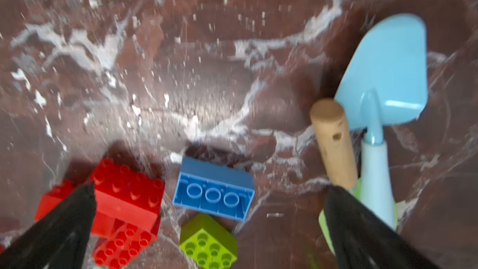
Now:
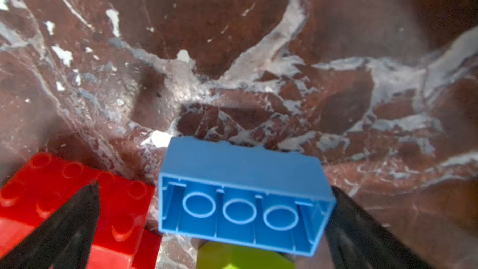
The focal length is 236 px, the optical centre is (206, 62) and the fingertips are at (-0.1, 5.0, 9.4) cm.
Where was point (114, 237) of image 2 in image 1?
[149, 205]
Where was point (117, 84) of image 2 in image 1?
[160, 128]
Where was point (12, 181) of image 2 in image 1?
[97, 172]
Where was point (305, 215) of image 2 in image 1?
[242, 199]
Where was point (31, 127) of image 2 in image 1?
[102, 143]
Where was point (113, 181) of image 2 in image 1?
[145, 178]
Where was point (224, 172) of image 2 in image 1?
[209, 174]
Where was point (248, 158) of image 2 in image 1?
[219, 170]
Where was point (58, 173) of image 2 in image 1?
[118, 170]
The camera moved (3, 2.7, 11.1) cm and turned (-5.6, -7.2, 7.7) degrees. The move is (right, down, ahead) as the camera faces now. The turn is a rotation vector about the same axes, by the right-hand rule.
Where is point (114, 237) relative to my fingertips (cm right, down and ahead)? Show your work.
Match in image 1: (149, 205)
Lens distortion: small
Without the rotation = (149, 205) rotated by (5.6, 7.2, -7.7) degrees = (198, 177)
Parallax in x = 198 − 114 = 84 px
Pixels from centre = 198 − 206 = -8 px
Depth = (focal length × move right − pixels from centre × move ahead) ÷ parallax = (236 × 3 − (-8) × 11.1) ÷ 84 = (708 − (-88.8)) ÷ 84 = 796.8 ÷ 84 = 9.5 cm
Right of the camera ≈ -3.7 cm
Down from the camera ≈ 6.6 cm
Offset = (right, down, depth) − fingertips = (-3.7, 6.6, 9.5) − (-0.1, 5.0, 9.4) = (-3.6, 1.6, 0.1) cm
Between the fingers? maybe
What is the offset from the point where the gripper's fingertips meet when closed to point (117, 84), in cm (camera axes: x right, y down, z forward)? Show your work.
Match in image 1: (160, 128)
Lens distortion: small
Without the rotation = (160, 128) rotated by (5.6, 7.2, -7.7) degrees = (198, 106)
Parallax in x = 198 − 117 = 81 px
Pixels from centre = 198 − 206 = -8 px
Depth = (focal length × move right − pixels from centre × move ahead) ÷ parallax = (236 × 3 − (-8) × 11.1) ÷ 81 = (708 − (-88.8)) ÷ 81 = 796.8 ÷ 81 = 9.8 cm
Right of the camera = (x − centre x) × depth ÷ focal length = (117 − 206) × 9.8 ÷ 236 = -3.7 cm
Down from the camera = (y − centre y) × depth ÷ focal length = (84 − 62) × 9.8 ÷ 236 = 0.9 cm
Offset = (right, down, depth) − fingertips = (-3.7, 0.9, 9.8) − (-0.1, 5.0, 9.4) = (-3.6, -4.1, 0.4) cm
Between the fingers? no
